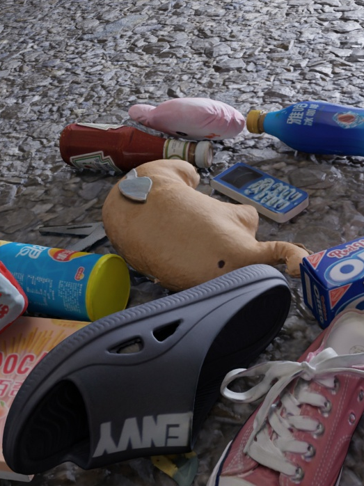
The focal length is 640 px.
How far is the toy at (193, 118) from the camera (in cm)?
85.5
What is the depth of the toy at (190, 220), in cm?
64.4
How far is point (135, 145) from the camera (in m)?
0.811
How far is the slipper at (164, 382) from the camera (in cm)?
48.4
